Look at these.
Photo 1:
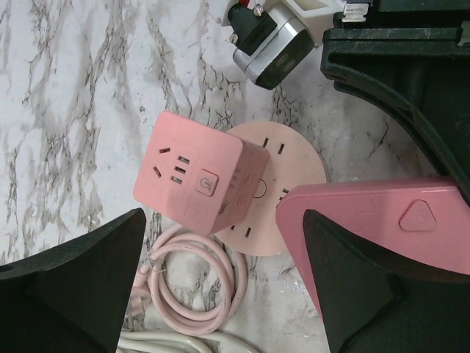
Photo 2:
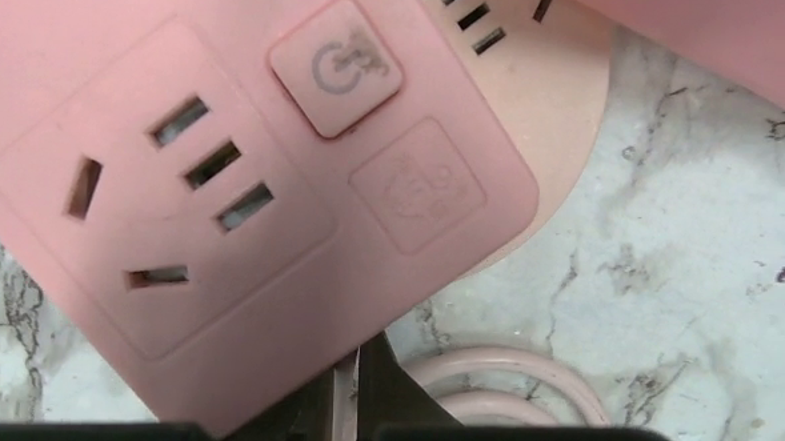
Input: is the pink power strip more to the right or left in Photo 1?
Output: right
